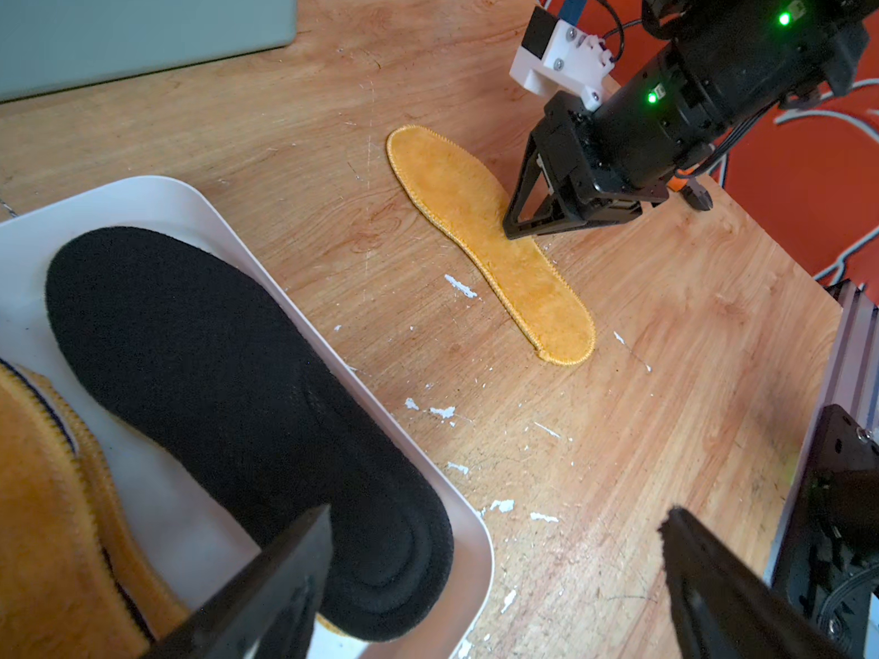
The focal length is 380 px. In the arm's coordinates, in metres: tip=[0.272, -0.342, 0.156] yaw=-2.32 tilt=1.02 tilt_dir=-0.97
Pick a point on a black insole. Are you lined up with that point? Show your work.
Black insole: pixel (227, 406)
Spot straight below the gripper: (417, 530)
Gap right in the picture: about -0.095 m
Gap up in the picture: about 0.047 m
Picture right, in the arm's axes = (cos(yaw), sin(yaw)) = (cos(-2.32), sin(-2.32)) = (-0.681, -0.732)
Picture up, in the arm's axes = (-sin(yaw), cos(yaw)) = (0.732, -0.681)
Move = gap right * picture right + gap up * picture up = -0.095 * (-0.681, -0.732) + 0.047 * (0.732, -0.681) = (0.099, 0.038) m
New position = tip + move = (0.272, -0.342) + (0.099, 0.038) = (0.371, -0.304) m
Distance to move = sqrt(0.099^2 + 0.038^2) = 0.106 m
Lined up (within 0.02 m)? 0.106 >= 0.02, so no
